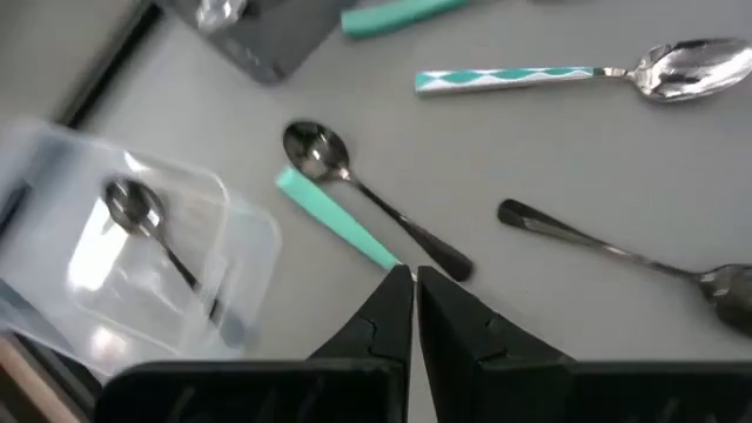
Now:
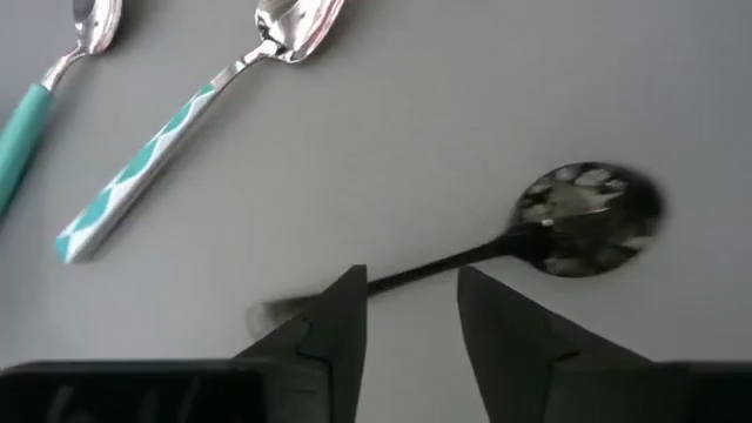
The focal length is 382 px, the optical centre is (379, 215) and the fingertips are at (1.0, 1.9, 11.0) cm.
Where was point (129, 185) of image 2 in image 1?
[499, 81]
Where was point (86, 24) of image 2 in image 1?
out of view
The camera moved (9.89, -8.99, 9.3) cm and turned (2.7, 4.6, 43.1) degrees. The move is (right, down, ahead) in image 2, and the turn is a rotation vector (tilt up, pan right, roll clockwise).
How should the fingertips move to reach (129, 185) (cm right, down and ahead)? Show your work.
In image 1: (499, 81)
Lens distortion: small
Without the rotation = (499, 81) rotated by (-2.7, -4.6, -43.1) degrees = (354, 67)
Disparity in x = 354 - 129 = 225 px
Pixels from centre = 354 - 379 = -25 px
Depth = (focal length * move right - pixels from centre * move ahead) / disparity = (382 * 9.89 - (-25) * 9.3) / 225 = (3777.98 - (-232.5)) / 225 = 4010.48 / 225 = 17.8 cm
Right of the camera: about -11.8 cm
Down from the camera: about -1.4 cm
From the fingertips = (right, down, depth) - fingertips = (-11.8, -1.4, 17.8) - (1.0, 1.9, 11.0) = (-12.8, -3.3, 6.8) cm
Between the fingers? no
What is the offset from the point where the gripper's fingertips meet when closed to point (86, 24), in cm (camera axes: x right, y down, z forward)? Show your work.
In image 1: out of view, so can't triangulate
Estimated depth: about 18.8 cm
Right of the camera: about -14.6 cm
Down from the camera: about -9.5 cm
From the fingertips = (right, down, depth) - fingertips = (-14.6, -9.5, 18.8) - (1.0, 1.9, 11.0) = (-15.6, -11.4, 7.8) cm
Between the fingers? no
